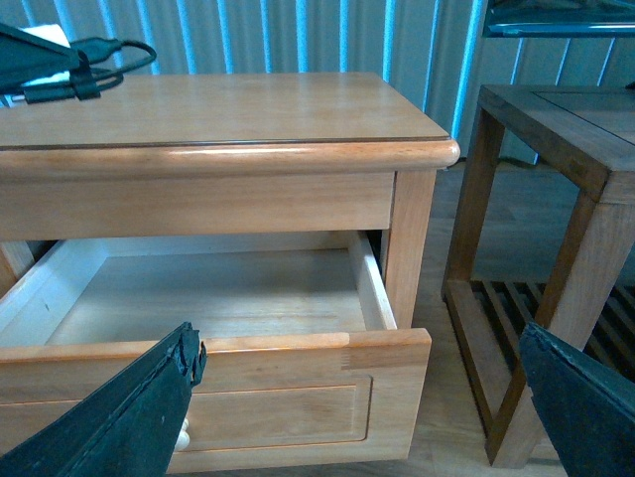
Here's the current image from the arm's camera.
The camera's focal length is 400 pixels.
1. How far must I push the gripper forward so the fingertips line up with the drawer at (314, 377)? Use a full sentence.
The approach depth from the fingertips to the drawer is about 12.1 cm.
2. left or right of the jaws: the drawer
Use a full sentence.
Compared with the jaws, the drawer is off to the left.
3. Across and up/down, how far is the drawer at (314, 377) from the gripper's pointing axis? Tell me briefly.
Shift 1.1 cm to the left and 15.5 cm down.
